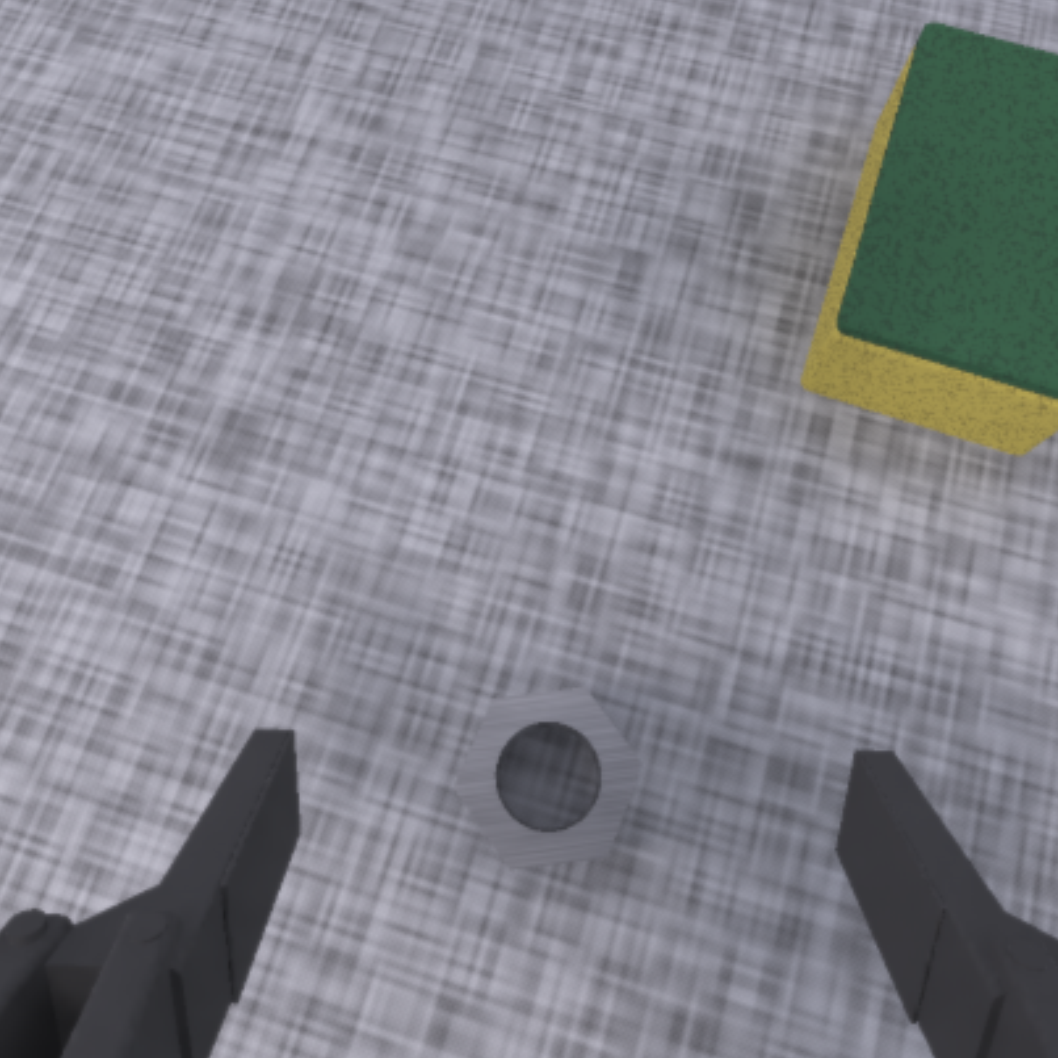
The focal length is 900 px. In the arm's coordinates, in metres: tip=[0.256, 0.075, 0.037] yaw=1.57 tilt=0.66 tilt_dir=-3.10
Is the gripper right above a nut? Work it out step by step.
Nut: pixel (484, 778)
Going straight down, the gripper lands at: (565, 791)
Offset right in the image ≈ -0.019 m
Offset up in the image ≈ 0.002 m
Image right, in the arm's axes = (cos(yaw), sin(yaw)) = (cos(1.57), sin(1.57)) = (0.001, 1.000)
Image up, in the arm's axes = (-sin(yaw), cos(yaw)) = (-1.000, 0.001)
Move = offset right × image right + offset up × image up = -0.019 × (0.001, 1.000) + 0.002 × (-1.000, 0.001) = (-0.002, -0.019) m
New position = tip + move = (0.256, 0.075) + (-0.002, -0.019) = (0.254, 0.056) m
Distance to move = √((-0.002)² + (-0.019)²) = 0.019 m
Lined up (within 0.02 m)? 0.019 < 0.02, so yes
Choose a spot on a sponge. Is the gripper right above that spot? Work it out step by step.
Sponge: pixel (988, 242)
Going straight down, the gripper lands at: (565, 791)
Offset right in the image ≈ 0.104 m
Offset up in the image ≈ 0.136 m
Image right, in the arm's axes = (cos(yaw), sin(yaw)) = (cos(1.57), sin(1.57)) = (0.001, 1.000)
Image up, in the arm's axes = (-sin(yaw), cos(yaw)) = (-1.000, 0.001)
Move = offset right × image right + offset up × image up = 0.104 × (0.001, 1.000) + 0.136 × (-1.000, 0.001) = (-0.136, 0.104) m
New position = tip + move = (0.256, 0.075) + (-0.136, 0.104) = (0.120, 0.179) m
Distance to move = √((-0.136)² + 0.104²) = 0.171 m
Lined up (within 0.02 m)? 0.171 ≥ 0.02, so no
